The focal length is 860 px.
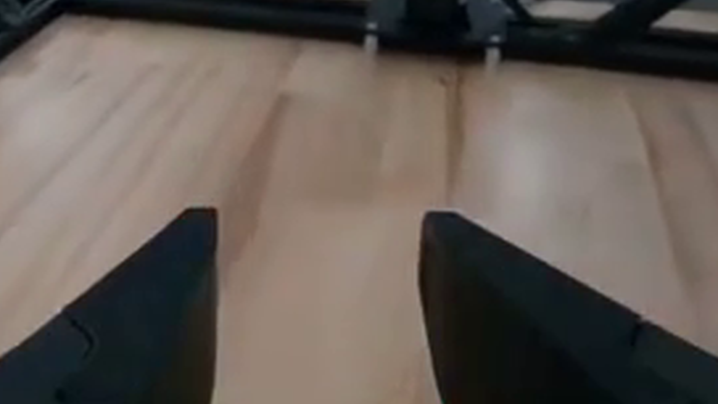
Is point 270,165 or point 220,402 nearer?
point 220,402

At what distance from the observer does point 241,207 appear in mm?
532

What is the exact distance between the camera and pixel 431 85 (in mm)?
707

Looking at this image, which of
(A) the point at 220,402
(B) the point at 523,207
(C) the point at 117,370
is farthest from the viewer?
(B) the point at 523,207

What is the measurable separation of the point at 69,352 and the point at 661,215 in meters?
0.542

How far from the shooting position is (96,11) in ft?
2.641

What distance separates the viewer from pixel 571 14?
820 mm

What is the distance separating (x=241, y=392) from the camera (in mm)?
396

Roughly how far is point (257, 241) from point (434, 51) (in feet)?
1.105

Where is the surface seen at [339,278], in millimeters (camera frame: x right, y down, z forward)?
(-12, 41, 478)

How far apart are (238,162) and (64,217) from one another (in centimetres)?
12.7

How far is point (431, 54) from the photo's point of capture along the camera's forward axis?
30.12 inches

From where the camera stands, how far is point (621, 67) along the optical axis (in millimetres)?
768

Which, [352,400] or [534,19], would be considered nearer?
[352,400]

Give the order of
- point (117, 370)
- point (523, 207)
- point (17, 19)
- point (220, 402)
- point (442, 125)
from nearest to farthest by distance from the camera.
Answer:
point (117, 370)
point (220, 402)
point (523, 207)
point (442, 125)
point (17, 19)

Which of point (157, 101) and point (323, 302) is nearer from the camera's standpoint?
point (323, 302)

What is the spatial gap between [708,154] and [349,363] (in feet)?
1.161

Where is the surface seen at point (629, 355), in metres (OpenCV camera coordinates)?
(0.021, 0.012, 0.073)

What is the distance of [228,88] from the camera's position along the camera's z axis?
2.217 feet

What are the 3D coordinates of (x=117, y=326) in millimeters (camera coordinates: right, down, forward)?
(-21, 10, 72)

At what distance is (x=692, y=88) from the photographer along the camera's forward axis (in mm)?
739

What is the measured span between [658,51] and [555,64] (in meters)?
0.089

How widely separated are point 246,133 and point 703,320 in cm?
31.4
